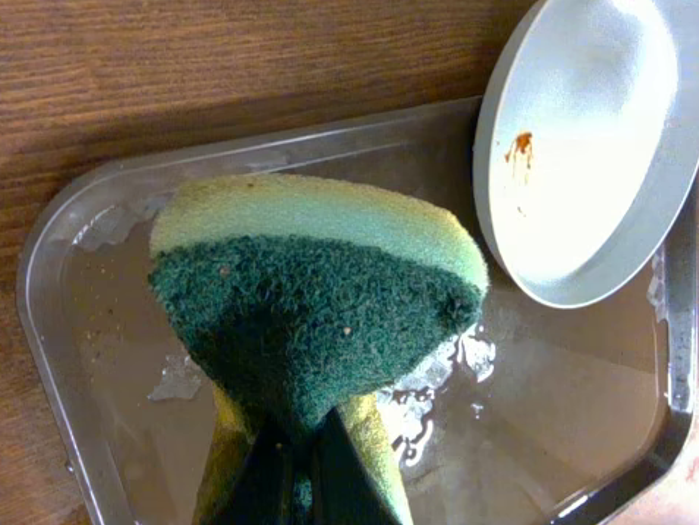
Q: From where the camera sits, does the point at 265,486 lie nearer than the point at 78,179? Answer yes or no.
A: yes
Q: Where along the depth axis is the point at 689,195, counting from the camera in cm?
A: 35.5 cm
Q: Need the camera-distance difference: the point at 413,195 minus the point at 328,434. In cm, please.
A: 16.7 cm
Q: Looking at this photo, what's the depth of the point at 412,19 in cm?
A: 23.7 cm
